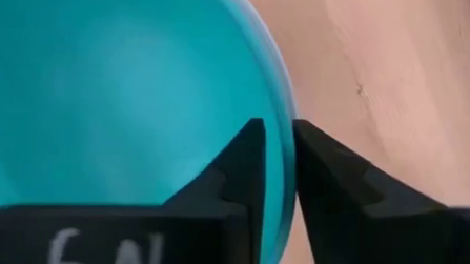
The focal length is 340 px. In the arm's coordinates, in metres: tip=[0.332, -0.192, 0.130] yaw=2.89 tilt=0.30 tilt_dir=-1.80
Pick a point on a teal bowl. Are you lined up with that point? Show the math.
Teal bowl: pixel (94, 65)
Where the gripper would land: (253, 95)
Gap right in the picture ≈ -0.078 m
Gap up in the picture ≈ 0.022 m
Picture right, in the arm's axes = (cos(yaw), sin(yaw)) = (cos(2.89), sin(2.89)) = (-0.969, 0.249)
Picture up, in the arm's axes = (-sin(yaw), cos(yaw)) = (-0.249, -0.969)
Move = gap right × picture right + gap up × picture up = -0.078 × (-0.969, 0.249) + 0.022 × (-0.249, -0.969) = (0.070, -0.041) m
Goal = tip + move = (0.332, -0.192) + (0.070, -0.041) = (0.402, -0.233) m
Length of the move = √(0.070² + (-0.041)²) = 0.081 m
Lined up (within 0.02 m)? 0.081 ≥ 0.02, so no
